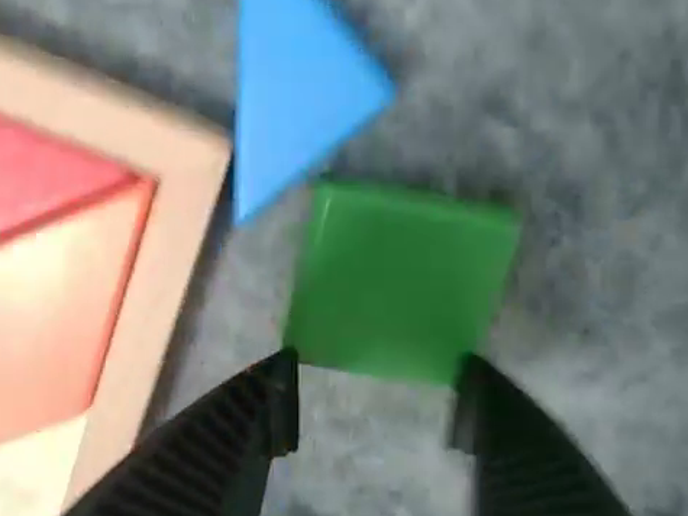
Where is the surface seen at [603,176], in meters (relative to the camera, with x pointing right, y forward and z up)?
(0.044, 0.114, 0.014)

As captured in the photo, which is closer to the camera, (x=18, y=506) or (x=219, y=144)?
(x=219, y=144)

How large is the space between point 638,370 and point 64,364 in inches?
4.37

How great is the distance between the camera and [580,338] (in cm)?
12.9

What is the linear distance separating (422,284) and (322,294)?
1.8 centimetres

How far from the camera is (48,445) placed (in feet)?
0.449

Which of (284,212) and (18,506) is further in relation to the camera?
(18,506)

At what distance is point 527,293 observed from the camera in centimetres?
12.4

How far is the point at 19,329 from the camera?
0.122m

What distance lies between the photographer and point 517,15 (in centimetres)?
10.3

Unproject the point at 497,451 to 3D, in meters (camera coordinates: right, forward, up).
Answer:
(0.023, 0.098, -0.029)

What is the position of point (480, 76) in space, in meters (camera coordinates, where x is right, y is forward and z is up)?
(0.022, 0.107, 0.029)

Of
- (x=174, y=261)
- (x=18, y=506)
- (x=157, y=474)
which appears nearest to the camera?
(x=157, y=474)

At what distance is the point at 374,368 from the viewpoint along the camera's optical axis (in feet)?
0.401

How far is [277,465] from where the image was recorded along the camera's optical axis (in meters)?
0.142

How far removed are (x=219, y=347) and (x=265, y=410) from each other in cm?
2.7

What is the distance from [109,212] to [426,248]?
5.4 centimetres

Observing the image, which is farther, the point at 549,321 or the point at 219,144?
the point at 549,321

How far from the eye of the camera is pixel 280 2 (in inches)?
3.74

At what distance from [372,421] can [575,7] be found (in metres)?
0.085

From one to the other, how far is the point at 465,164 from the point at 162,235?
5.3cm

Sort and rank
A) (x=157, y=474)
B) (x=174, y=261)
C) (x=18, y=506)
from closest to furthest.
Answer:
1. (x=157, y=474)
2. (x=174, y=261)
3. (x=18, y=506)

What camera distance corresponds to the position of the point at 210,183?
0.348 feet
